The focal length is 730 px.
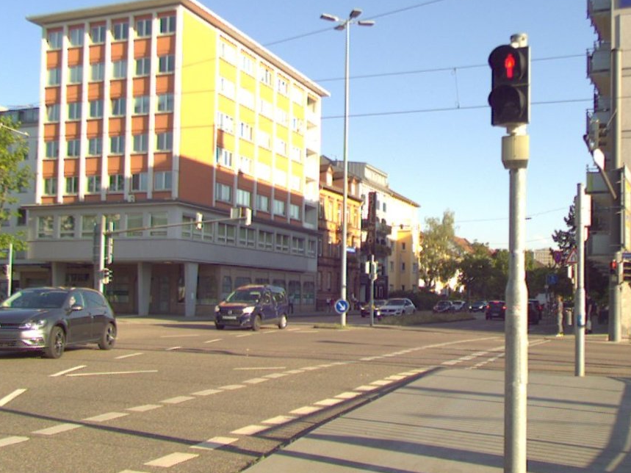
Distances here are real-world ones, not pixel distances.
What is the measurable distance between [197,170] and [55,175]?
11.5 m

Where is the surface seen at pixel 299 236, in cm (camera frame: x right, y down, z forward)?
(-158, 2, 7147)

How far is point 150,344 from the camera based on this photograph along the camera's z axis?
21.8 m

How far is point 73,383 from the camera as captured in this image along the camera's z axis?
11863 mm

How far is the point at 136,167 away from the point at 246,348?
37.0m

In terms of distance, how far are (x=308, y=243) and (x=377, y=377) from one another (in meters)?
60.9

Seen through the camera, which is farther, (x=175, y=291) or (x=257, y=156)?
(x=257, y=156)

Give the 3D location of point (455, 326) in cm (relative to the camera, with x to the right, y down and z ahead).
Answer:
(946, 595, 4926)

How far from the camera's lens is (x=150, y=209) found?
5349cm

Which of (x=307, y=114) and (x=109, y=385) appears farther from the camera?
(x=307, y=114)

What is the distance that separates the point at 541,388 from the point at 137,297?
54.1 metres

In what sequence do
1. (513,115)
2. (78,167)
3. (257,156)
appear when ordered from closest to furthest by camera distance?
1. (513,115)
2. (78,167)
3. (257,156)

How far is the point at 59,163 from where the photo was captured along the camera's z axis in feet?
189

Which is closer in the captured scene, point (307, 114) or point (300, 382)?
point (300, 382)

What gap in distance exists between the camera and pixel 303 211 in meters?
73.4

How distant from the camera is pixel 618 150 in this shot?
95.7ft

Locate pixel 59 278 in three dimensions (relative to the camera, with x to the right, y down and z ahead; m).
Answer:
(-20.58, 3.33, 59.67)

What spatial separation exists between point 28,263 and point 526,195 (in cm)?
5750

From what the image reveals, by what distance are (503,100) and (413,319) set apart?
40822 mm

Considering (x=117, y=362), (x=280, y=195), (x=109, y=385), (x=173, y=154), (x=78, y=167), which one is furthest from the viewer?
(x=280, y=195)

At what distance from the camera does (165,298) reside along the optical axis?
2376 inches

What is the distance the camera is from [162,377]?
12560mm

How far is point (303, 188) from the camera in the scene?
241 ft
